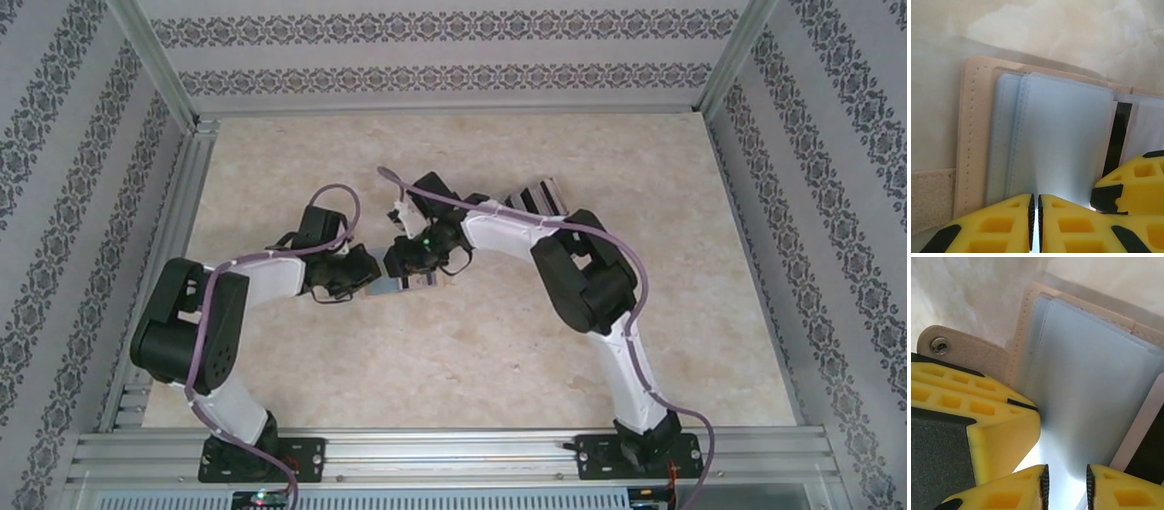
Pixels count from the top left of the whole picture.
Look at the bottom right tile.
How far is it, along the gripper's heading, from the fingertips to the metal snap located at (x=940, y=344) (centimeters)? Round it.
Approximately 5 cm.
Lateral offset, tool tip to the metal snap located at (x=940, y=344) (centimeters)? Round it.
7 cm left.
